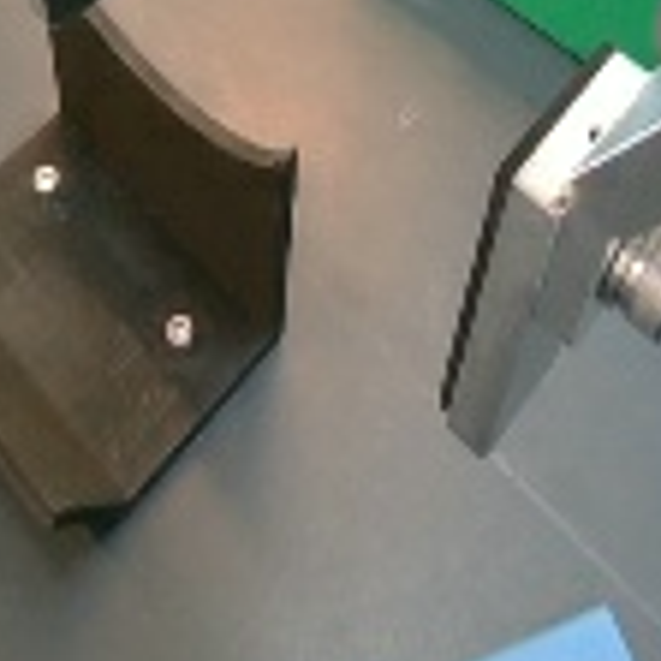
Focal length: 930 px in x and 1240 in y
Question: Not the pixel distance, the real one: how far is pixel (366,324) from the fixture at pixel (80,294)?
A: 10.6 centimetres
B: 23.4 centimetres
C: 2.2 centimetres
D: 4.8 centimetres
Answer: A

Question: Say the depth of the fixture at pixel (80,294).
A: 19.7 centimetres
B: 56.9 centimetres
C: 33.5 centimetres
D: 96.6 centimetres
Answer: C

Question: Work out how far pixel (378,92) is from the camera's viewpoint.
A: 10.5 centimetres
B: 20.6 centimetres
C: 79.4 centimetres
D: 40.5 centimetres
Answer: D

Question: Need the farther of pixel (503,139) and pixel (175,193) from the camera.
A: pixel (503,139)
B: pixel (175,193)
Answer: A

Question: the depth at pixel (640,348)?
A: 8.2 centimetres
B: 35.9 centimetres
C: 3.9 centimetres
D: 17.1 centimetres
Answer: B

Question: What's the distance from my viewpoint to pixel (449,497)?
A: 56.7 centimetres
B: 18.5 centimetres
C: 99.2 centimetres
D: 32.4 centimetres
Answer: D

